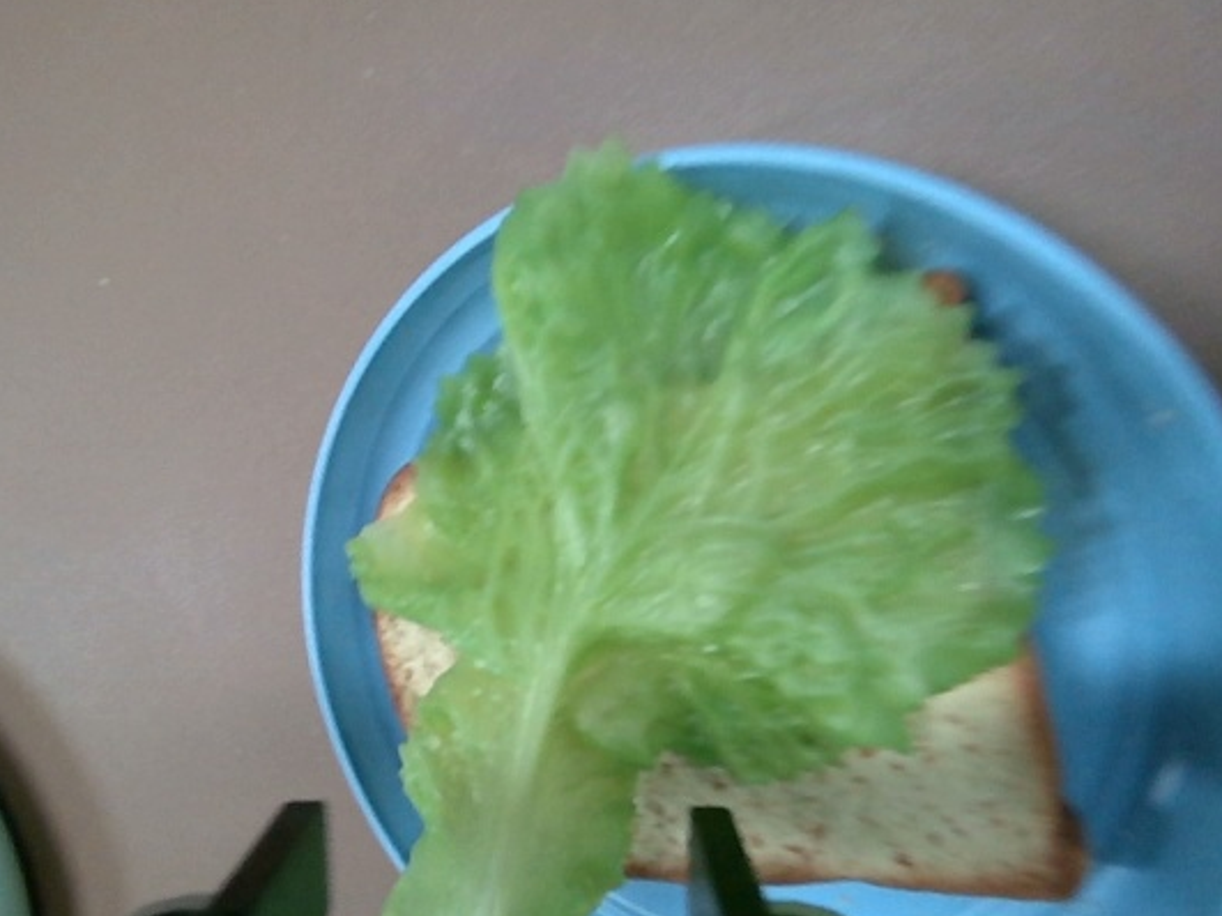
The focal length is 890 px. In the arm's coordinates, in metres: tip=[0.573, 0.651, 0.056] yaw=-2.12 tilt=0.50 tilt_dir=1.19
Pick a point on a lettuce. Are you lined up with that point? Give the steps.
Lettuce: at (721, 521)
Spot straight below the gripper: (513, 847)
Offset right in the image ≈ 0.033 m
Offset up in the image ≈ 0.061 m
Image right, in the arm's axes = (cos(yaw), sin(yaw)) = (cos(-2.12), sin(-2.12)) = (-0.522, -0.853)
Image up, in the arm's axes = (-sin(yaw), cos(yaw)) = (0.853, -0.522)
Move = offset right * image right + offset up * image up = 0.033 * (-0.522, -0.853) + 0.061 * (0.853, -0.522) = (0.035, -0.060) m
Goal = tip + move = (0.573, 0.651) + (0.035, -0.060) = (0.608, 0.591) m
Length of the move = sqrt(0.035^2 + (-0.060)^2) = 0.069 m
Lined up (within 0.02 m)? 0.069 >= 0.02, so no
